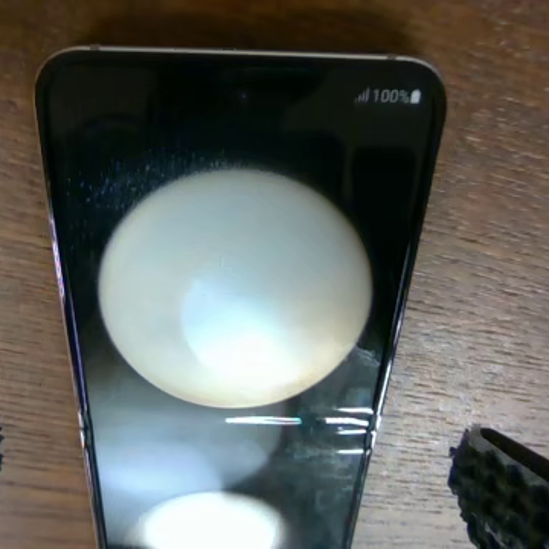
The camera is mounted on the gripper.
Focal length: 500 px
Question: What is the remaining forward travel for the fingers to reach the phone @ x=238, y=160 in centimetres? Format: JSON
Answer: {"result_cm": 2.0}

Question: Sideways and up-down adjustment to point the claw at the phone @ x=238, y=160 in centimetres? Format: JSON Use signs: + is right and up.
Answer: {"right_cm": 0.1, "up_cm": 5.1}

